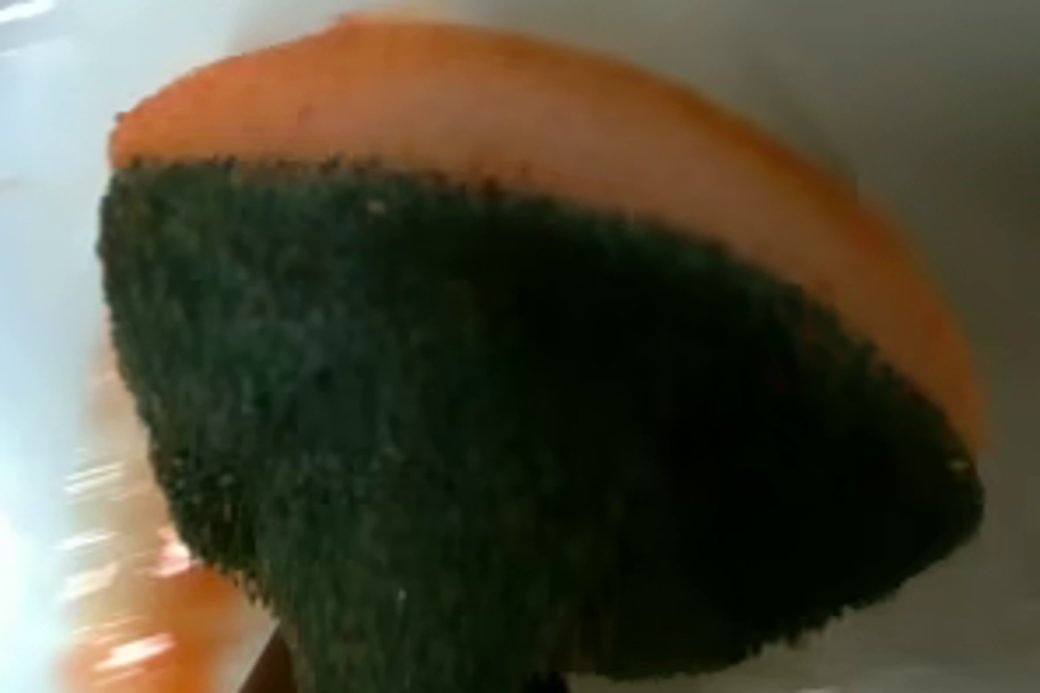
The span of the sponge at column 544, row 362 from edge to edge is 5 cm.
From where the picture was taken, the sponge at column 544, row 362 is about 7 cm away.
